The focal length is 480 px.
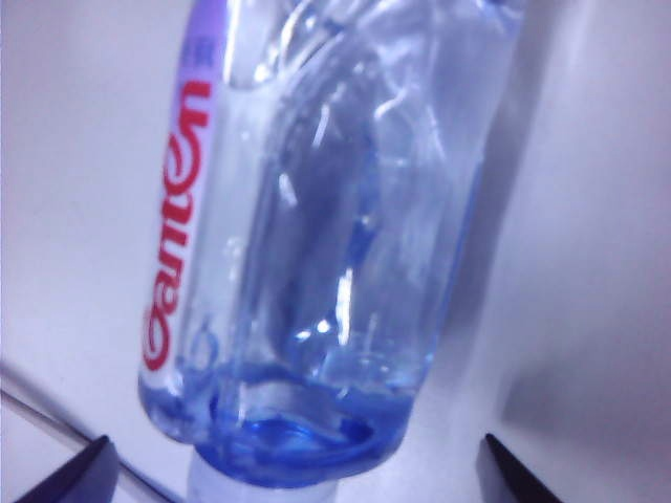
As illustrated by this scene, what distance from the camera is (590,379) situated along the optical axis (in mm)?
108

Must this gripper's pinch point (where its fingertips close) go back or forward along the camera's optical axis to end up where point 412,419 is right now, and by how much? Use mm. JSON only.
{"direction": "forward", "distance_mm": 26}

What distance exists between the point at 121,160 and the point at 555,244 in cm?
12.0

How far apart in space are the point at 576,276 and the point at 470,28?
2.33 inches

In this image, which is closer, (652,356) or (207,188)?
(207,188)

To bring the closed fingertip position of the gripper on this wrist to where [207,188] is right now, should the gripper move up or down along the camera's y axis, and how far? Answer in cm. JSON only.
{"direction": "up", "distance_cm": 4.7}

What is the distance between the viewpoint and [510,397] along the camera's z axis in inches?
4.48

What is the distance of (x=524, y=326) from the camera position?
0.11 metres

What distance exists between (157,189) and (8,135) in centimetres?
5.9

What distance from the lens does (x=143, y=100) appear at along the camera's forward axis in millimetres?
136

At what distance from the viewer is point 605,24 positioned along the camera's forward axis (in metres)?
0.10

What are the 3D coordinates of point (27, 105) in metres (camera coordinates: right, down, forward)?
(-0.099, -0.045, 0.150)

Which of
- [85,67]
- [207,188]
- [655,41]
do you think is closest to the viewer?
[207,188]

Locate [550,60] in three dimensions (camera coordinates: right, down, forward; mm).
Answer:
(45, -41, 103)

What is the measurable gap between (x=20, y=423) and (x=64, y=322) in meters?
0.04

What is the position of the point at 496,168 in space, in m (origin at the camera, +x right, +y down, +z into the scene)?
(0.035, -0.019, 0.109)

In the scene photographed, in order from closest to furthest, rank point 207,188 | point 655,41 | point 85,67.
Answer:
point 207,188 → point 655,41 → point 85,67

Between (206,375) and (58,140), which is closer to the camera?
(206,375)

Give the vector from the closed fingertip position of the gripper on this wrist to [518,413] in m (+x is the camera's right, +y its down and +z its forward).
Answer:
(0.051, 0.002, 0.018)

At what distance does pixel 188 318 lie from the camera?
0.251ft

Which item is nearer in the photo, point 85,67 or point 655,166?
point 655,166

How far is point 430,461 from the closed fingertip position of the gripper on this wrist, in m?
0.04

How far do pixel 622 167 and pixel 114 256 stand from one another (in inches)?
5.40

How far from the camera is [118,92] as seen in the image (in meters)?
0.14

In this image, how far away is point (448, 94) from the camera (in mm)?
106

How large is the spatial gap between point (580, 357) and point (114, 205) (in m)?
0.13

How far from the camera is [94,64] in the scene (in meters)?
0.14
